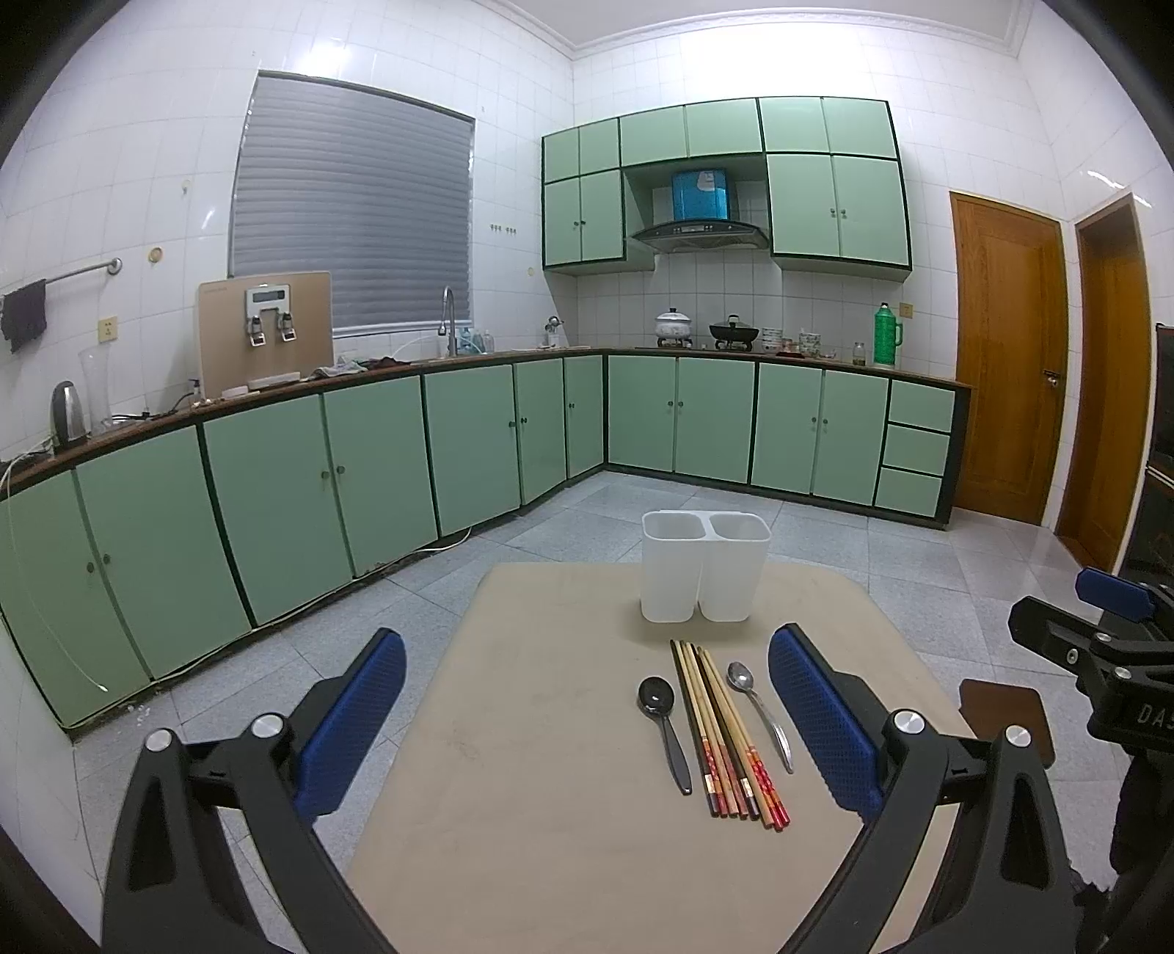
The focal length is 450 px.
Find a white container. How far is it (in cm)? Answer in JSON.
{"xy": [670, 577], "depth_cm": 50.9}
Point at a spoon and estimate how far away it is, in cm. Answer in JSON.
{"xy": [654, 693], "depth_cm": 41.2}
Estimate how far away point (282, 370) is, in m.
1.290
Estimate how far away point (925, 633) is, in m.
1.150
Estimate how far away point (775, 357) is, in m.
2.133
